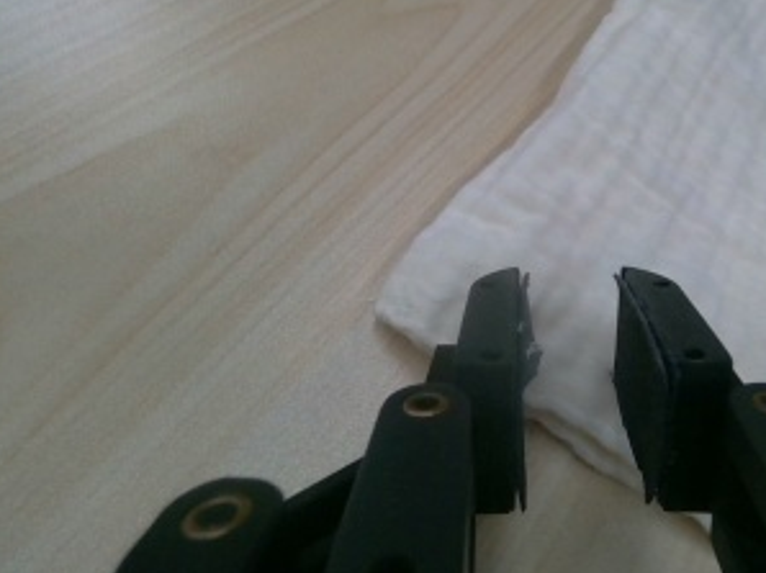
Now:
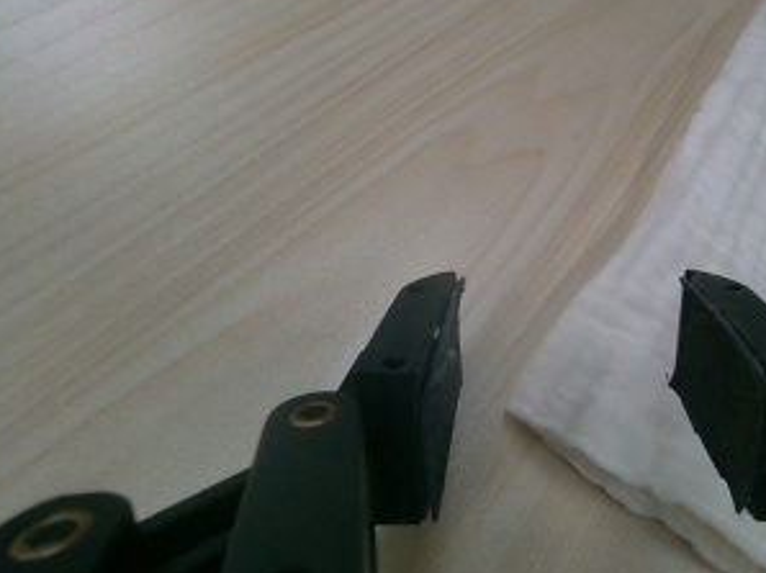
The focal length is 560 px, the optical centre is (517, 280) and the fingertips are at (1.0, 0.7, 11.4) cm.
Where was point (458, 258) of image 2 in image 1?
[366, 93]
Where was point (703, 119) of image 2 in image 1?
[612, 18]
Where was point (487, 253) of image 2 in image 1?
[395, 87]
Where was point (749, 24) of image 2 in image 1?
out of view
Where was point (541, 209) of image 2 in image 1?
[453, 55]
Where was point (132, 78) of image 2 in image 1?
out of view
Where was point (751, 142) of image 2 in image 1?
[661, 38]
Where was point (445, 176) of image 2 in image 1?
[362, 21]
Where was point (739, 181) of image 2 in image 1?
[643, 75]
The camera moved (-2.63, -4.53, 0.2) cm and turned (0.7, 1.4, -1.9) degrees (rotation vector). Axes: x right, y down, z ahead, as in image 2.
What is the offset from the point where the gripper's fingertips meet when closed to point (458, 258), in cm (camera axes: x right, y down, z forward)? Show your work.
Match in image 1: (366, 93)
Lens distortion: small
Without the rotation = (366, 93) rotated by (-0.7, -1.4, 1.9) degrees = (358, 94)
Parallax in y = 94 - 258 = -164 px
Pixels from centre = 94 - 280 = -186 px
Depth = (focal length * move down - pixels from centre * move ahead) / parallax = (560 * (-4.53) - (-186) * 0.2) / (-164) = (-2536.8 - (-37.2)) / (-164) = -2499.6 / (-164) = 15.2 cm
Right of the camera = (x - centre x) * depth / focal length = (458 - 517) * 15.2 / 560 = -1.6 cm
Down from the camera = (y - centre y) * depth / focal length = (258 - 280) * 15.2 / 560 = -0.6 cm
Offset = (right, down, depth) - fingertips = (-1.6, -0.6, 15.2) - (1.0, 0.7, 11.4) = (-2.6, -1.3, 3.8) cm
Would closing now pinch that exact spot? no
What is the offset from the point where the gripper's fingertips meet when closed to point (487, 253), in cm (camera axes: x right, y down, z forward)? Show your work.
Match in image 1: (395, 87)
Lens distortion: small
Without the rotation = (395, 87) rotated by (-0.7, -1.4, 1.9) degrees = (388, 89)
Parallax in y = 89 - 253 = -164 px
Pixels from centre = 89 - 280 = -191 px
Depth = (focal length * move down - pixels from centre * move ahead) / parallax = (560 * (-4.53) - (-191) * 0.2) / (-164) = (-2536.8 - (-38.2)) / (-164) = -2498.6 / (-164) = 15.2 cm
Right of the camera = (x - centre x) * depth / focal length = (487 - 517) * 15.2 / 560 = -0.8 cm
Down from the camera = (y - centre y) * depth / focal length = (253 - 280) * 15.2 / 560 = -0.7 cm
Offset = (right, down, depth) - fingertips = (-0.8, -0.7, 15.2) - (1.0, 0.7, 11.4) = (-1.8, -1.4, 3.8) cm
Would closing now pinch that exact spot? no
